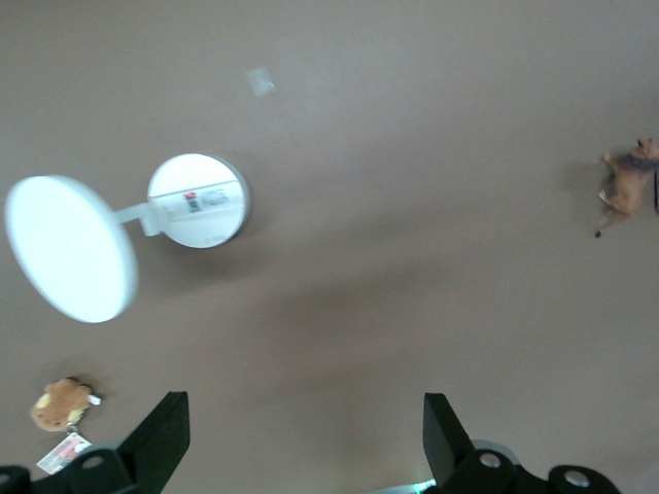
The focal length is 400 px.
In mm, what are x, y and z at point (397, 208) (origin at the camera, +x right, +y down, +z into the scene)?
(87, -57, 531)

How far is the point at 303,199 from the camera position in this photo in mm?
526

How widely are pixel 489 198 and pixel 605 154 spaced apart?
158mm

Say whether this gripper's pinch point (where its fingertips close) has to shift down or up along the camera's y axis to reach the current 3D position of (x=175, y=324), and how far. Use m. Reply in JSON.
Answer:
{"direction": "down", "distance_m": 0.043}

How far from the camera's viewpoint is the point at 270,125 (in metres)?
0.503

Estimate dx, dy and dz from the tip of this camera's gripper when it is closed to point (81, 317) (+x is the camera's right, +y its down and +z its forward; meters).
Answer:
(-0.190, -0.009, 0.152)

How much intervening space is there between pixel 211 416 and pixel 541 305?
1.690 ft

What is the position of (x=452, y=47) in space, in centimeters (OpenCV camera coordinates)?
(14.6, -24.8, 48.2)

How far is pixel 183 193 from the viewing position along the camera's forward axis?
498mm

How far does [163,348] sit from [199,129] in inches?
12.41

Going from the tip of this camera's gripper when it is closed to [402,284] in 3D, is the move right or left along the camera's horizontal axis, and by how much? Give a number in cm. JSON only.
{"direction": "right", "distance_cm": 10.7}

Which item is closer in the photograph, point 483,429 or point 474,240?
point 474,240

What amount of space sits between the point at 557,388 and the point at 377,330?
0.961ft

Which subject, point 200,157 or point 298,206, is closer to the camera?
point 200,157

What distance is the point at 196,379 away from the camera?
23.28 inches

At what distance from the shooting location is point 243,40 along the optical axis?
18.83 inches

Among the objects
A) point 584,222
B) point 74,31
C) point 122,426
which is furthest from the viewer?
point 122,426

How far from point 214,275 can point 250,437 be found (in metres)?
0.268

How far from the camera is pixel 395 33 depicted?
478 millimetres

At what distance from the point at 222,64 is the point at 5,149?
30.2 cm

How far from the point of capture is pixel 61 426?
22.66 inches

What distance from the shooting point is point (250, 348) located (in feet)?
1.901

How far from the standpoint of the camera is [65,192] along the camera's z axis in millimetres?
273

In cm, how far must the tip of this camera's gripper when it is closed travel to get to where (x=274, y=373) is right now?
44.7

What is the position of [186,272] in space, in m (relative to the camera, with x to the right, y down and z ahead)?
(-0.201, 0.029, 0.550)

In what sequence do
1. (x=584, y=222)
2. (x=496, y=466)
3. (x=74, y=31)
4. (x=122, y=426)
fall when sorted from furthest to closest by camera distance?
(x=122, y=426), (x=584, y=222), (x=74, y=31), (x=496, y=466)

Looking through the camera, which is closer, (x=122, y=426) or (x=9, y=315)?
(x=9, y=315)
